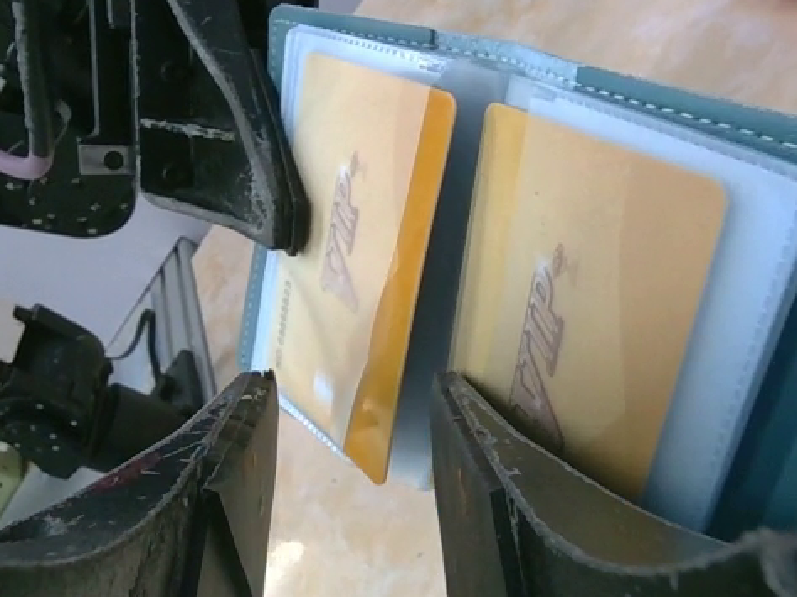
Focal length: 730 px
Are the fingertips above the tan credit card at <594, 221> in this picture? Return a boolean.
false

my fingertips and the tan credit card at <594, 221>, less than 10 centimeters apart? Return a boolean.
true

